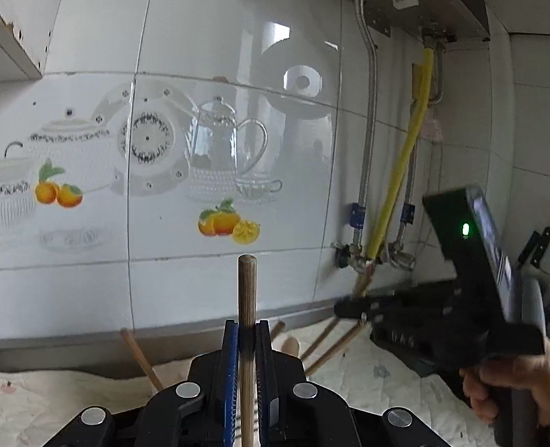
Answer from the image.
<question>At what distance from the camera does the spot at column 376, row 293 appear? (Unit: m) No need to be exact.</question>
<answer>It's 0.65 meters away.</answer>
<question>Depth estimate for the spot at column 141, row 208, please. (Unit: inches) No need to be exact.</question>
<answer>I'd estimate 15 inches.</answer>
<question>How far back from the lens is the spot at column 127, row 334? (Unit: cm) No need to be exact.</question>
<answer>The depth is 20 centimeters.</answer>
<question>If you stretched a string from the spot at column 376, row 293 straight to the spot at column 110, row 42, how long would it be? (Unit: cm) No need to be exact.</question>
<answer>That's roughly 68 centimeters.</answer>
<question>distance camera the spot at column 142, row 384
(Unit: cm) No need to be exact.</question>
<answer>It's 37 centimeters away.</answer>
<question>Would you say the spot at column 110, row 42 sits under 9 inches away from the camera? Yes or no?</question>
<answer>No</answer>
